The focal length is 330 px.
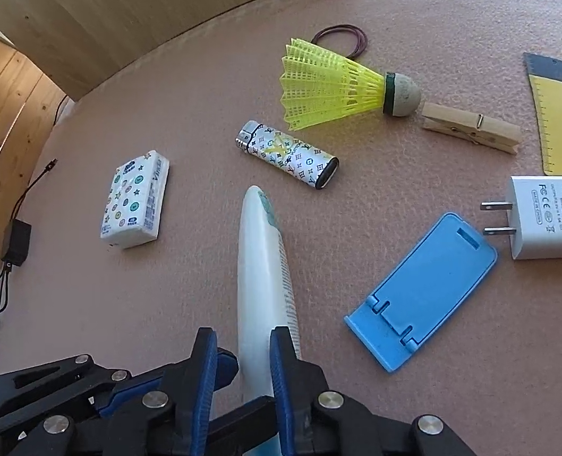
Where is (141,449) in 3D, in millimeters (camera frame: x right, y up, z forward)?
(-29, -48, 54)

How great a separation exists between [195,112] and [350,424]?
29.1cm

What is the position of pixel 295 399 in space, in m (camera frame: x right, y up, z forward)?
(0.005, -0.045, 0.078)

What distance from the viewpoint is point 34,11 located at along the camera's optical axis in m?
0.341

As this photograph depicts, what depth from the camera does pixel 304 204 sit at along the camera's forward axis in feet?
0.648

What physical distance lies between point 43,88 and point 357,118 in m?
0.704

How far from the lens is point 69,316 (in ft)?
0.912

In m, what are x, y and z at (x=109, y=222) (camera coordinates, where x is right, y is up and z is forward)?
(-0.140, 0.007, 0.243)

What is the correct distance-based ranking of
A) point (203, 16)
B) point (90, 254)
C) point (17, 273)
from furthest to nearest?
point (17, 273), point (203, 16), point (90, 254)

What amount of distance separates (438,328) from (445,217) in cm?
5.4

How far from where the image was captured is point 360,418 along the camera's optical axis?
69 mm

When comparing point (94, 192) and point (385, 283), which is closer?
point (385, 283)

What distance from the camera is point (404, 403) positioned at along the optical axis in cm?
13.0

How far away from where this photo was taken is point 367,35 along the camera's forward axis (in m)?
0.228

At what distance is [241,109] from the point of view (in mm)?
261

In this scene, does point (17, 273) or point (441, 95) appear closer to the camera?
point (441, 95)

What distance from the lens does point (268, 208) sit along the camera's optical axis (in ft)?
0.597

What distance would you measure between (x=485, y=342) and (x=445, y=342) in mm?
20

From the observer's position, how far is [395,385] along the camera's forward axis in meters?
0.136

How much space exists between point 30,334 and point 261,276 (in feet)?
1.214

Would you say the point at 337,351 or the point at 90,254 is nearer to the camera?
the point at 337,351

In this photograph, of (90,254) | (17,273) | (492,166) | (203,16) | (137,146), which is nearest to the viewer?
(492,166)

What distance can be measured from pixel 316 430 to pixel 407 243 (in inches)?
4.50
